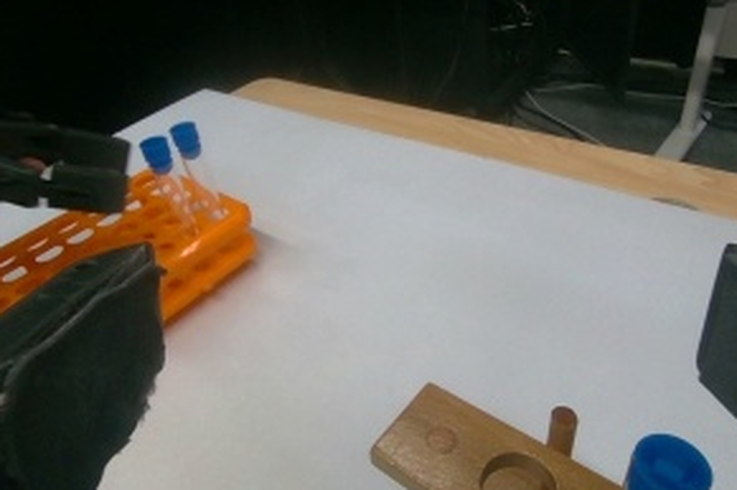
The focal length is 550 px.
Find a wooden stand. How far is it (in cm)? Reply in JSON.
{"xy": [499, 483], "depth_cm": 17.5}
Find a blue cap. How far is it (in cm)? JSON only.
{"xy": [672, 478], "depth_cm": 12.5}
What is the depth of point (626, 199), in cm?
41.6
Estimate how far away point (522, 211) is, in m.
0.419
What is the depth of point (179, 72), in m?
1.437
